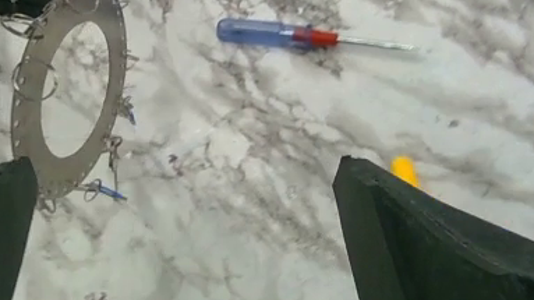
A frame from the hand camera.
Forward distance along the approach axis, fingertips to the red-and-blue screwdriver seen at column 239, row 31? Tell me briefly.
Still 32.1 centimeters.

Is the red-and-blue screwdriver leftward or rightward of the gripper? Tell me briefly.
The answer is right.

